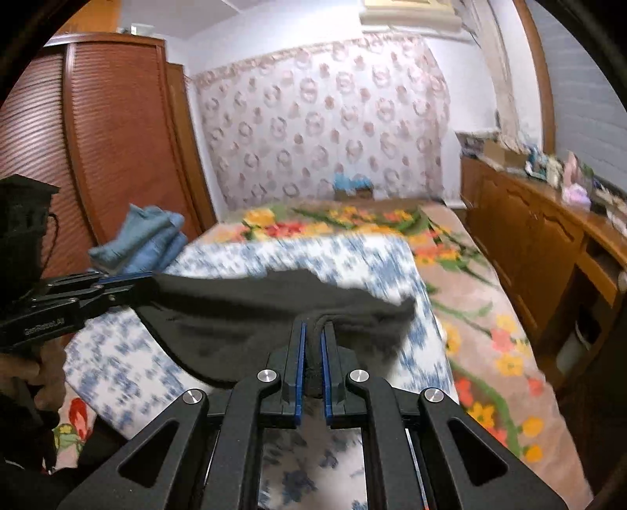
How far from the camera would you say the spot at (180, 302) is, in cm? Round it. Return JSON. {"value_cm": 17}
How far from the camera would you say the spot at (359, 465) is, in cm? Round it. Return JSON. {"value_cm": 17}
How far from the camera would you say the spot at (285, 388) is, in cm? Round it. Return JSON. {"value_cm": 8}
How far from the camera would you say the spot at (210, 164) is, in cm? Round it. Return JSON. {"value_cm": 222}
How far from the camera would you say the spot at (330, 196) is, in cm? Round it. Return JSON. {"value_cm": 220}
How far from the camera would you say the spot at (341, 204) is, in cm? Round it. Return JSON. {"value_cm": 152}
